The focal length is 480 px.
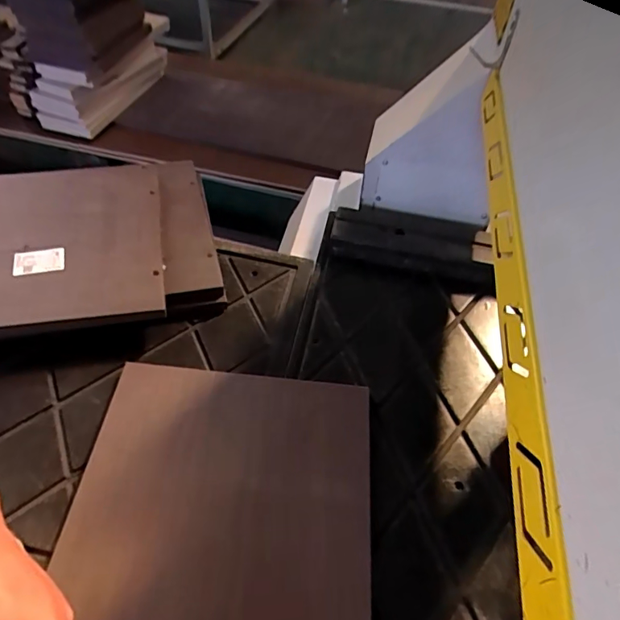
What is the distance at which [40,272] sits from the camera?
0.613m

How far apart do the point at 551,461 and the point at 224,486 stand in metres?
0.334

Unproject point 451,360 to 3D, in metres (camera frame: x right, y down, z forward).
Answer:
(0.190, 0.068, 0.643)

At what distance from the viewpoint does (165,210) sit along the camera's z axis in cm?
71.2

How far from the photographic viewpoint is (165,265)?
26.41 inches

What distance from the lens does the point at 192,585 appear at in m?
0.442

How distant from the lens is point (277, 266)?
737 mm

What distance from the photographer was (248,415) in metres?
0.545

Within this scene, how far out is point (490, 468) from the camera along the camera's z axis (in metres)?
0.551

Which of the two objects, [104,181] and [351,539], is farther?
[104,181]

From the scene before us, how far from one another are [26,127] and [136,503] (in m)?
1.832

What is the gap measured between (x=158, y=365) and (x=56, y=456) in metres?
0.145

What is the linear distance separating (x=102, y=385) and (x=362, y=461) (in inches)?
12.85

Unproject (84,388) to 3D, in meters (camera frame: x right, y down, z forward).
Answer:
(-0.275, 0.096, 0.584)

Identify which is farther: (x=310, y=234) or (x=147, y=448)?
(x=310, y=234)

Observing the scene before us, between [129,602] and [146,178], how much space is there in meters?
0.574

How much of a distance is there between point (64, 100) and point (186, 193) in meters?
1.232

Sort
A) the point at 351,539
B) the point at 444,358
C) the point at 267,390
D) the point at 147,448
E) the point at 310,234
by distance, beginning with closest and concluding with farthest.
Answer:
1. the point at 351,539
2. the point at 147,448
3. the point at 267,390
4. the point at 444,358
5. the point at 310,234

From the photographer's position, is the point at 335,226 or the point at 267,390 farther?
the point at 335,226

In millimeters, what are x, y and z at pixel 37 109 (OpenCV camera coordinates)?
(-993, -729, 1740)

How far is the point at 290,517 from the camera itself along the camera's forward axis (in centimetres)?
48.1

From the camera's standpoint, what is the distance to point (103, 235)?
2.181ft

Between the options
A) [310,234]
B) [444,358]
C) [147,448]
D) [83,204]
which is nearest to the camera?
[147,448]
